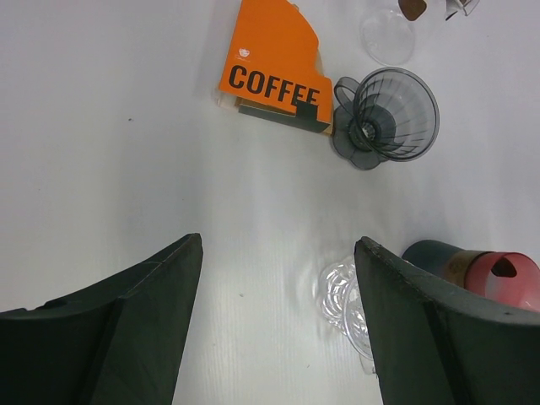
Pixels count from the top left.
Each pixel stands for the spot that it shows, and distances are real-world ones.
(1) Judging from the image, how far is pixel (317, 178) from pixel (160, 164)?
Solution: Looks like 18.9 cm.
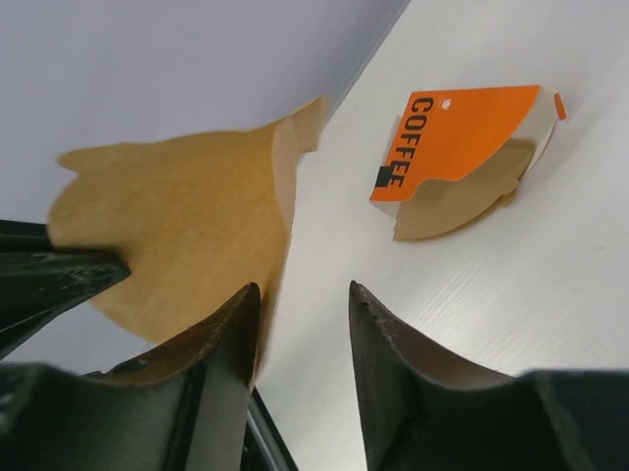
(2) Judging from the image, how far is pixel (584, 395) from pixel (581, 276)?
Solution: Looks like 34.4 cm.
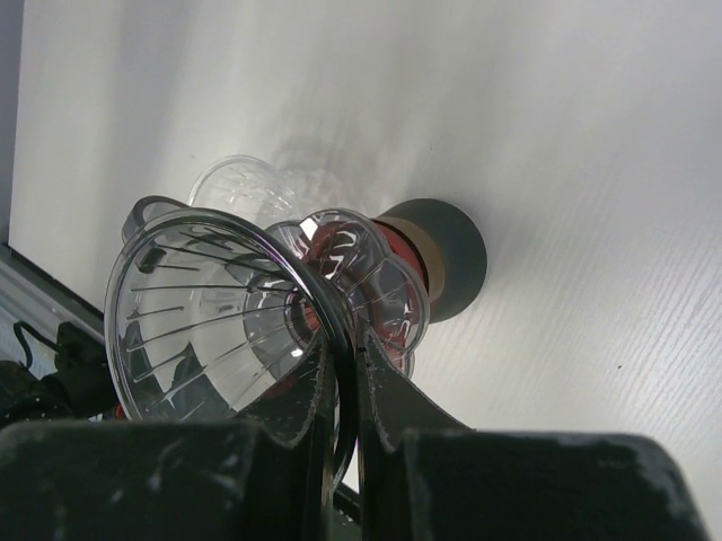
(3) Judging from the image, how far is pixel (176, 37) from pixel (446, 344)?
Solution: Looks like 36.3 cm.
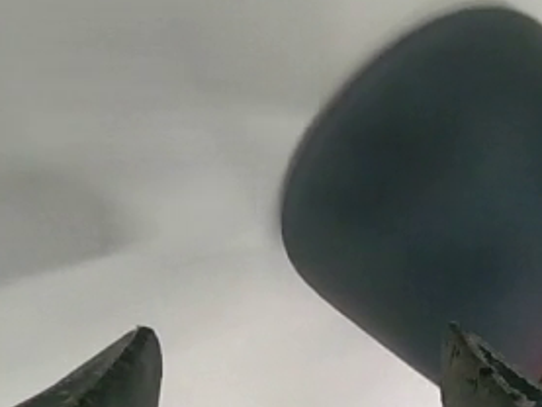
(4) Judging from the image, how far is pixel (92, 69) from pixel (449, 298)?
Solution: Looks like 8.4 cm.
